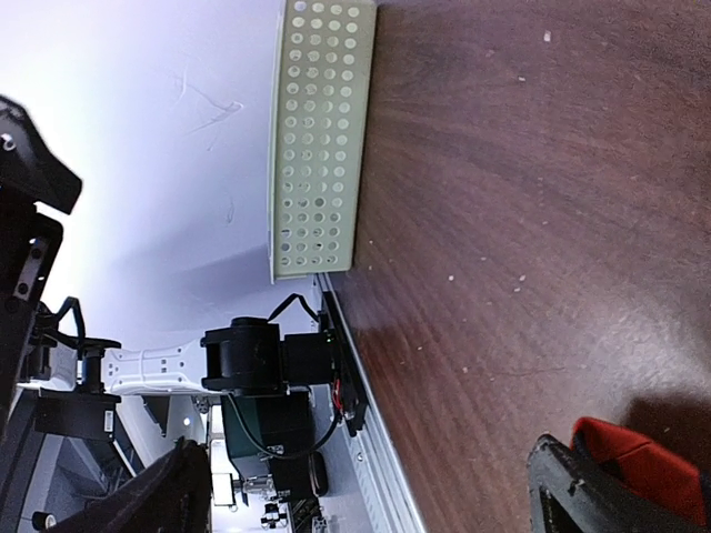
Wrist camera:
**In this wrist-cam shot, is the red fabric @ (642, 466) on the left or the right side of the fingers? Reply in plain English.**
Right.

